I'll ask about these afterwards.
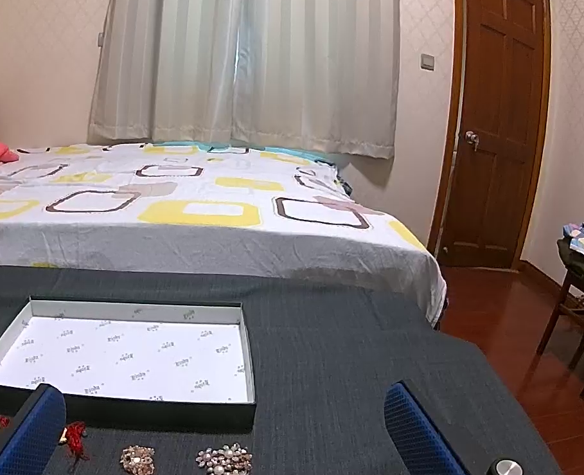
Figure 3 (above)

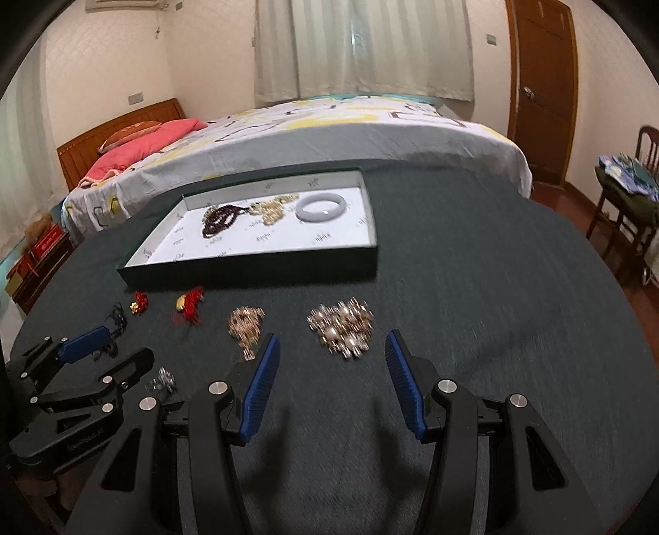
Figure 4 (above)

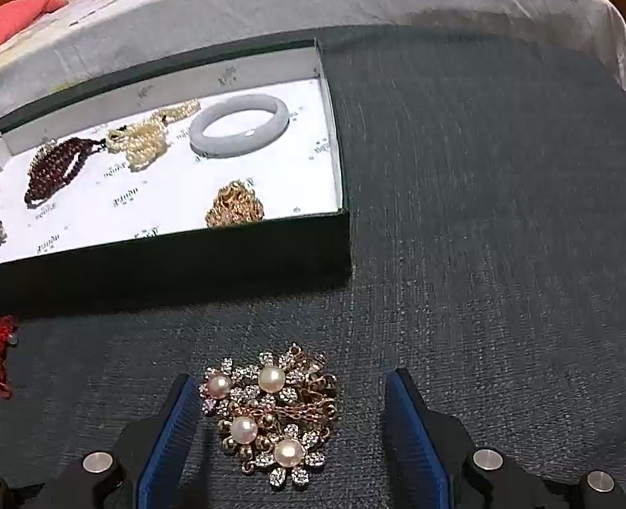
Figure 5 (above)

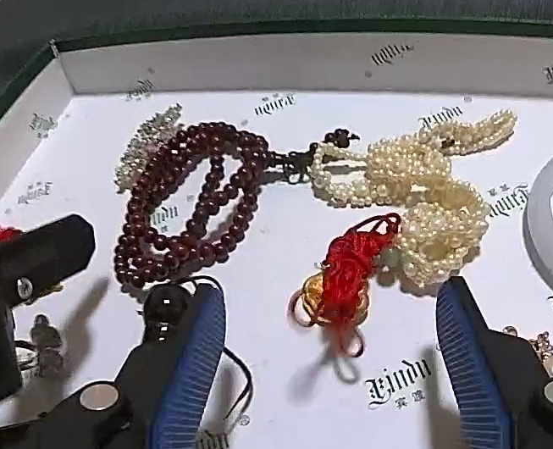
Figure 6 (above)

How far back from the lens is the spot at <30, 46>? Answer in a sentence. The spot at <30, 46> sits about 356 mm away.
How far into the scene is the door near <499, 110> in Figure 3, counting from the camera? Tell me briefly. Roughly 2154 mm.
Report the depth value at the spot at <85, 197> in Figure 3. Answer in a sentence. It's roughly 932 mm from the lens.
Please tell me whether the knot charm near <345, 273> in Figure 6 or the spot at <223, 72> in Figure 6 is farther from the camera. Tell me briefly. The spot at <223, 72> in Figure 6, I'd say.
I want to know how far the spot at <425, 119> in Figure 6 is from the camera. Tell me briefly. Estimated at 195 mm.
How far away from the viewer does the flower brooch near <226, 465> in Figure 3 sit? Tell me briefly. Somewhere near 310 mm.
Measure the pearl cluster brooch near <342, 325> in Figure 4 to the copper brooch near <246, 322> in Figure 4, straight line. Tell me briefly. Roughly 81 mm.
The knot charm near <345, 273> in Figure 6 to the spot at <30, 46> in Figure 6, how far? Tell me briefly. Straight line: 338 mm.
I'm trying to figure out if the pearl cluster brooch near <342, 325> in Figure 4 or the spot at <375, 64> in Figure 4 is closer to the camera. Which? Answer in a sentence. That would be the pearl cluster brooch near <342, 325> in Figure 4.
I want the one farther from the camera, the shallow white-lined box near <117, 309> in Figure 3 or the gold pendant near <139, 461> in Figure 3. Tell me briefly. Looks like the shallow white-lined box.
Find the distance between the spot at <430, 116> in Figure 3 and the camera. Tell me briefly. 2168 mm or so.
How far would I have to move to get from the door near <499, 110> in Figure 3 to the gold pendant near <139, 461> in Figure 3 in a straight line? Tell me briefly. About 2576 mm.
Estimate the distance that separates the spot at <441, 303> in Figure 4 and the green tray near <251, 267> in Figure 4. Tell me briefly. Around 175 mm, point to point.
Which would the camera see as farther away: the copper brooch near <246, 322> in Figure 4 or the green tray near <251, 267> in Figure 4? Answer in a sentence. I'd go with the green tray.
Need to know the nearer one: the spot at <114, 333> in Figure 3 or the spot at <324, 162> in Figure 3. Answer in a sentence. The spot at <114, 333> in Figure 3 is closer.
